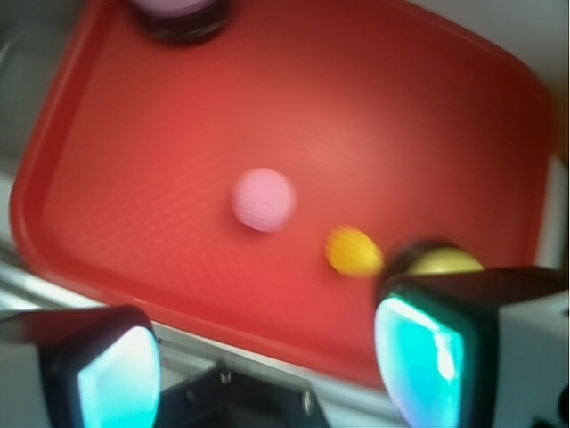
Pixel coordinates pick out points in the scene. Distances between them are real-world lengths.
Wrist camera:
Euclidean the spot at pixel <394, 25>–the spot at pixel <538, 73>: 165 mm
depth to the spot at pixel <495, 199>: 259 mm
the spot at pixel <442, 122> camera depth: 259 mm
